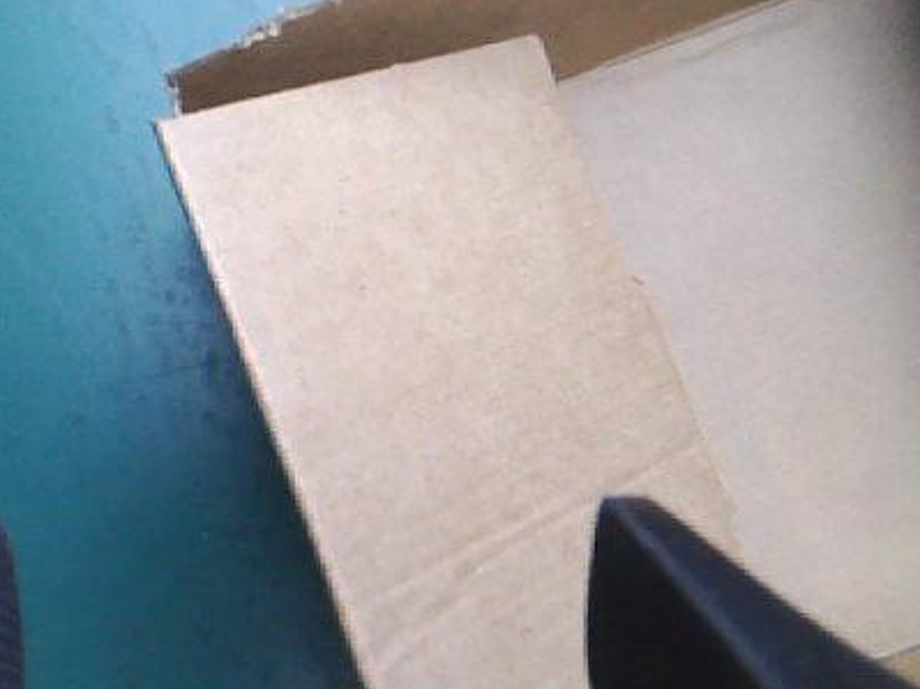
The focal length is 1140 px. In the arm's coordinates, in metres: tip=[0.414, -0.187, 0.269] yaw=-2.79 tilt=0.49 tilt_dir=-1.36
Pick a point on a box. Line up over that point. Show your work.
Box: at (709, 268)
Spot straight below the gripper: (248, 492)
Error right in the picture: about 0.130 m
Error up in the picture: about 0.058 m
Picture right, in the arm's axes = (cos(yaw), sin(yaw)) = (cos(-2.79), sin(-2.79)) = (-0.939, -0.344)
Picture up, in the arm's axes = (-sin(yaw), cos(yaw)) = (0.344, -0.939)
Move = error right * picture right + error up * picture up = 0.130 * (-0.939, -0.344) + 0.058 * (0.344, -0.939) = (-0.102, -0.099) m
Goal = tip + move = (0.414, -0.187) + (-0.102, -0.099) = (0.312, -0.286) m
Length of the move = sqrt((-0.102)^2 + (-0.099)^2) = 0.142 m
Lined up before moving (within 0.02 m)? 0.142 >= 0.02, so no
